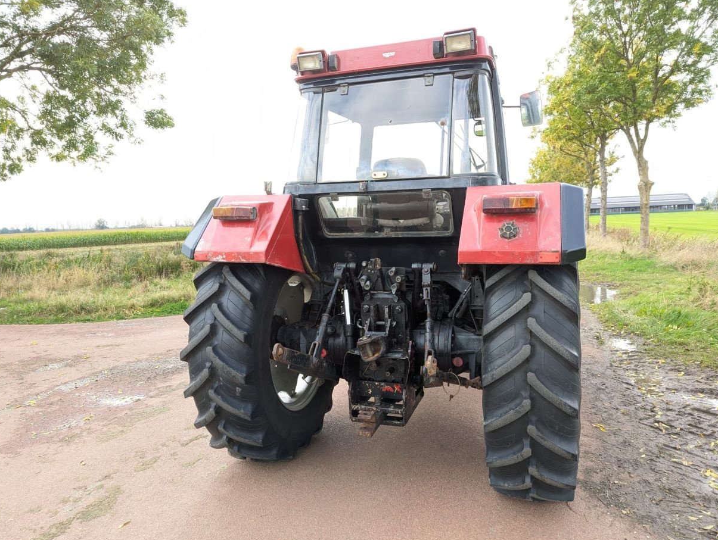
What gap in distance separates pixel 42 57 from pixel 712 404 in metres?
11.5

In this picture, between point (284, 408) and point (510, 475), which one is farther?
point (284, 408)

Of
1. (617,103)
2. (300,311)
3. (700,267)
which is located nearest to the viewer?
(300,311)

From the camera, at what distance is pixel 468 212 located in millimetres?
2610

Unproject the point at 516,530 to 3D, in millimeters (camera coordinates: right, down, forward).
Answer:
(773, 1276, 2402)

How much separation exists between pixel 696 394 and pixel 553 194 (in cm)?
294

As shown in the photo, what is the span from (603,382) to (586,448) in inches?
62.4

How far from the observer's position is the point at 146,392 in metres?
4.76

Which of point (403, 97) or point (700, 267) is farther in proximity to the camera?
point (700, 267)

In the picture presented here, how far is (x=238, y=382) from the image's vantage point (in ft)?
9.06

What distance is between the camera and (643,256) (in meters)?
13.1

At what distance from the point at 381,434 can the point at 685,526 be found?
184 cm

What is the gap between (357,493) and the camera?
2.77 metres

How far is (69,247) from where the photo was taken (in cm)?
2471

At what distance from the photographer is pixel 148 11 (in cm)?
984

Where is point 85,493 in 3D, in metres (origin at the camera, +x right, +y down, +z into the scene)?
(-1.63, 1.33, 2.90)

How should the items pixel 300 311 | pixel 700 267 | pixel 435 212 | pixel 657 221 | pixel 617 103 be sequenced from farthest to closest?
1. pixel 657 221
2. pixel 617 103
3. pixel 700 267
4. pixel 300 311
5. pixel 435 212

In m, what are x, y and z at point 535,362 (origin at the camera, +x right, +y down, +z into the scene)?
(0.84, 0.44, 2.34)

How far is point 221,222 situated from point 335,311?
950 millimetres

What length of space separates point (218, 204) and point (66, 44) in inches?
333

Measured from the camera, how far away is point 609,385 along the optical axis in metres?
4.53

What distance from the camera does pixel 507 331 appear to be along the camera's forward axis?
2424mm

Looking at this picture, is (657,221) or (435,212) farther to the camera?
(657,221)
